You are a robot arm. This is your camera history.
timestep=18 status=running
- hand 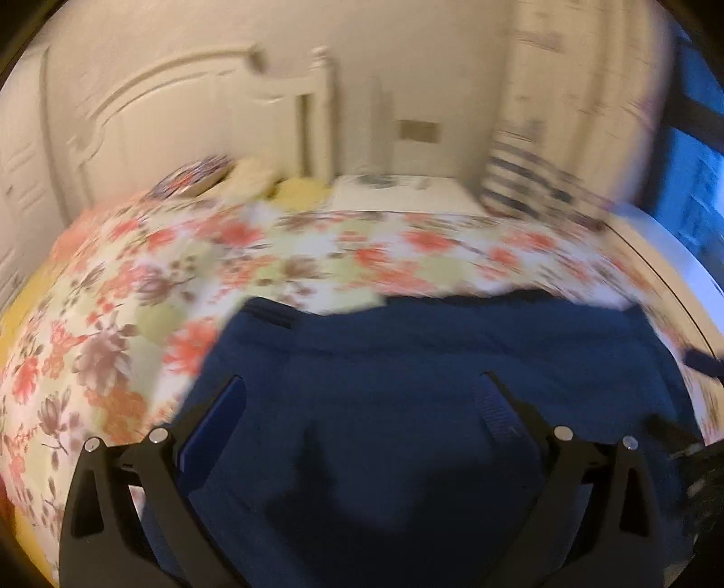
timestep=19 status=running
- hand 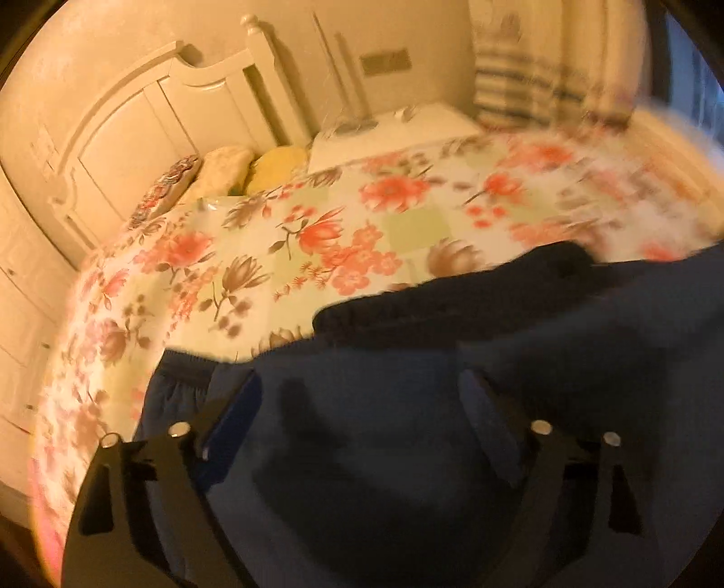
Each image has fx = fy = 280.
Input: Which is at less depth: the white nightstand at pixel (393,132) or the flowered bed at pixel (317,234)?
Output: The flowered bed
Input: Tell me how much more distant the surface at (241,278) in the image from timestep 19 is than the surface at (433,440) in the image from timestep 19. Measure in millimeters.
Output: About 154 millimeters
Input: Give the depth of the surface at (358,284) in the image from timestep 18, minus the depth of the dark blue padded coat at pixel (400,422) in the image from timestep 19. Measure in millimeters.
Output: 200 millimeters
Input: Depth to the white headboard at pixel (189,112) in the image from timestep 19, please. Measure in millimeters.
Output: About 707 millimeters
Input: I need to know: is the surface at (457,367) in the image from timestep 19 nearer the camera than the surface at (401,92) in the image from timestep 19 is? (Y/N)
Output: Y
